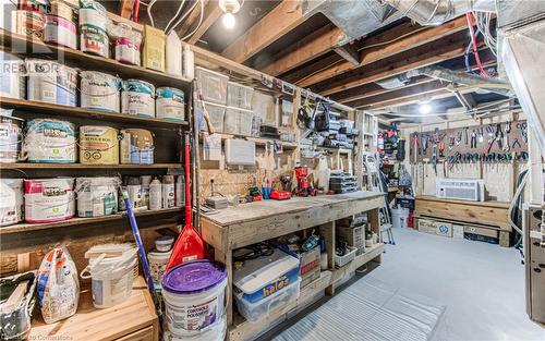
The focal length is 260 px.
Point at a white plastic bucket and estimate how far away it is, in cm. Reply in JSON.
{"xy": [111, 278], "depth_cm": 104.3}
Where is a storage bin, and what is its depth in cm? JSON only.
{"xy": [267, 302], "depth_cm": 132.2}
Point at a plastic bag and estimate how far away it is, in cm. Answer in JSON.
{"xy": [58, 285], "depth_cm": 96.2}
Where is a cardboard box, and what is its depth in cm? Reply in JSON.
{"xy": [310, 266], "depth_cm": 168.2}
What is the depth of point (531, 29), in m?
0.957
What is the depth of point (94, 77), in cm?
110.0
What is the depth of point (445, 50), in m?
1.709
